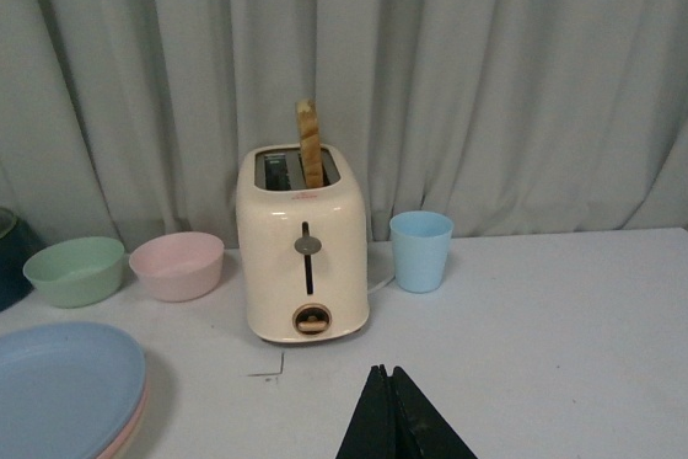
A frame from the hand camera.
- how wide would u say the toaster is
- 12.2 centimeters.
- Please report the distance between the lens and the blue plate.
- 45.9 centimeters.
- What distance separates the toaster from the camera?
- 43.7 centimeters.
